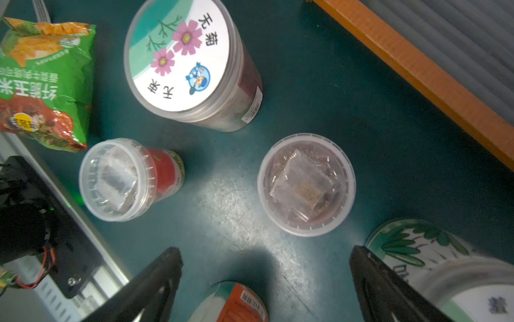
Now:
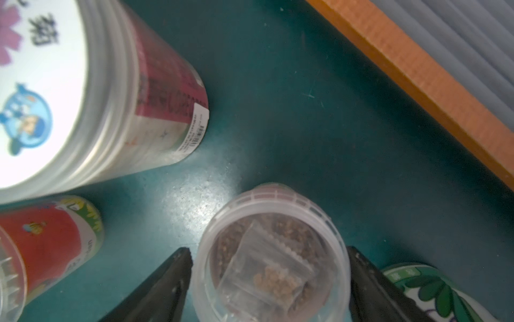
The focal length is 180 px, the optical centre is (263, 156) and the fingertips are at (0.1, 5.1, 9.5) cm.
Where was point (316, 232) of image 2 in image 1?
[333, 158]
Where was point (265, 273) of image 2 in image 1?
[300, 184]
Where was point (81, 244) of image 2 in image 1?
[175, 177]
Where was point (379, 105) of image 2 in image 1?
[389, 92]
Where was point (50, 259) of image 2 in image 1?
[163, 179]
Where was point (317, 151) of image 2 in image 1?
[339, 125]
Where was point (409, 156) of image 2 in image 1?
[413, 132]
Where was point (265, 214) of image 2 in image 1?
[305, 142]
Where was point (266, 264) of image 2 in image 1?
[302, 177]
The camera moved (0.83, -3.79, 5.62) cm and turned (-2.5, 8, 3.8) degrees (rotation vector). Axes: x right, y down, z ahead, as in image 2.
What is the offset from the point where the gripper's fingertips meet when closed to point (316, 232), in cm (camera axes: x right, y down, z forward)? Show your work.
In image 1: (333, 158)
Lens distortion: small
Corrected for the turn = (333, 158) rotated by (2.5, -8, -3.8) degrees = (305, 147)
Disparity in y = 147 - 232 = -85 px
Pixels from centre = 147 - 156 = -9 px
Depth = (focal length * move down - pixels from centre * move ahead) / disparity = (180 * (-3.79) - (-9) * 5.62) / (-85) = (-682.2 - (-50.58)) / (-85) = -631.62 / (-85) = 7.4 cm
Right of the camera ≈ 2.2 cm
Down from the camera ≈ 2.9 cm
From the fingertips = (right, down, depth) - fingertips = (2.2, 2.9, 7.4) - (0.1, 5.1, 9.5) = (2.1, -2.2, -2.1) cm
Is that point where the fingertips would close? no
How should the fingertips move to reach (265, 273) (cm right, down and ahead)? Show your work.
In image 1: (300, 184)
Lens distortion: small
Corrected for the turn = (300, 184) rotated by (2.5, -8, -3.8) degrees = (276, 174)
Disparity in y = 174 - 273 = -99 px
Pixels from centre = 174 - 156 = 18 px
Depth = (focal length * move down - pixels from centre * move ahead) / disparity = (180 * (-3.79) - 18 * 5.62) / (-99) = (-682.2 - 101.16) / (-99) = -783.36 / (-99) = 7.9 cm
Right of the camera ≈ 0.1 cm
Down from the camera ≈ 4.8 cm
From the fingertips = (right, down, depth) - fingertips = (0.1, 4.8, 7.9) - (0.1, 5.1, 9.5) = (0.0, -0.3, -1.6) cm
Is that point where the fingertips would close? yes
